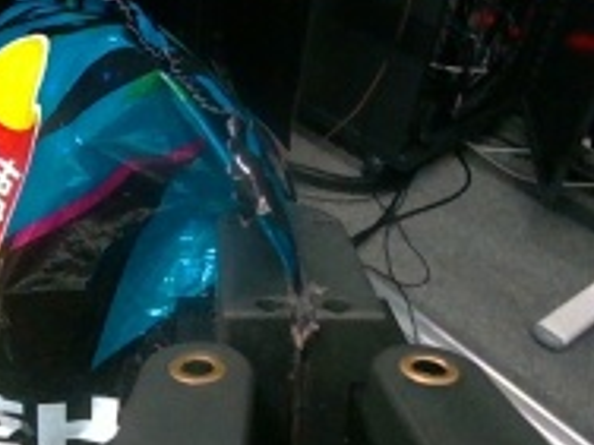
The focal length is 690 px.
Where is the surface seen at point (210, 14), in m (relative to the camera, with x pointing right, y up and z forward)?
(-0.202, 0.478, 1.564)

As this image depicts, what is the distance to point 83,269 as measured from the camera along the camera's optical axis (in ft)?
0.36

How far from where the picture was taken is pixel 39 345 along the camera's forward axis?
0.11 m

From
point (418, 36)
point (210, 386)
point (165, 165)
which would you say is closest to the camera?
point (210, 386)

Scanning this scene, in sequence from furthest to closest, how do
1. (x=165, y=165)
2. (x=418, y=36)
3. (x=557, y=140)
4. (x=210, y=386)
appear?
(x=557, y=140)
(x=418, y=36)
(x=165, y=165)
(x=210, y=386)

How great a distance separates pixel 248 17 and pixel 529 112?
887 mm

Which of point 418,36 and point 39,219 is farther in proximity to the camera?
point 418,36

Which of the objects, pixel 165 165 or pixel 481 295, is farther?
pixel 481 295

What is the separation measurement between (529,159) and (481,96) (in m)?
0.25

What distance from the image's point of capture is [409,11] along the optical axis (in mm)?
1511

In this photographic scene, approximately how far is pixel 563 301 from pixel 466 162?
0.54 m

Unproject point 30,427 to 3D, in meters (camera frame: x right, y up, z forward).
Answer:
(-0.047, -0.036, 0.114)

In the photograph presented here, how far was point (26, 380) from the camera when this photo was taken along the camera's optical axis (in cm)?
11.3

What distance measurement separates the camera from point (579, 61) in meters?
1.68

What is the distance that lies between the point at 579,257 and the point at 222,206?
1.75m

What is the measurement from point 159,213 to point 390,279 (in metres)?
1.39

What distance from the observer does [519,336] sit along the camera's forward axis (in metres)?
1.48

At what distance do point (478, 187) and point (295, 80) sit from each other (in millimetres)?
619

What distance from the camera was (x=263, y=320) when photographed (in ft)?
0.27

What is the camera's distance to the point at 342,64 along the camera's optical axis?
1.67 meters

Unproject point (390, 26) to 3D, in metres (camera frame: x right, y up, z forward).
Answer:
(0.198, 0.430, 1.549)

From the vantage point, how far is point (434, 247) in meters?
1.67

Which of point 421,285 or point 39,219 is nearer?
point 39,219
